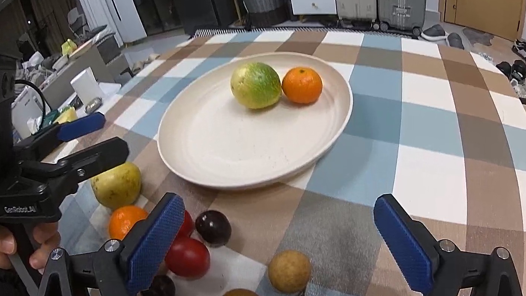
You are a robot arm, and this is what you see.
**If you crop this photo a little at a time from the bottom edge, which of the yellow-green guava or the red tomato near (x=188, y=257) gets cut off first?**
The red tomato

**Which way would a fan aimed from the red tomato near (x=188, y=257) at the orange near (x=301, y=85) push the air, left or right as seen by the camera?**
Right

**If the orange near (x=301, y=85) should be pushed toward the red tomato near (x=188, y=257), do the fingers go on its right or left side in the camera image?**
Right

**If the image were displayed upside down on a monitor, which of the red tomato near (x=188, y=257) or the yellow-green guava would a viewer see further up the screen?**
The red tomato

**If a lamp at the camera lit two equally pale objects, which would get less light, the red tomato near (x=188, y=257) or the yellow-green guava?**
The yellow-green guava

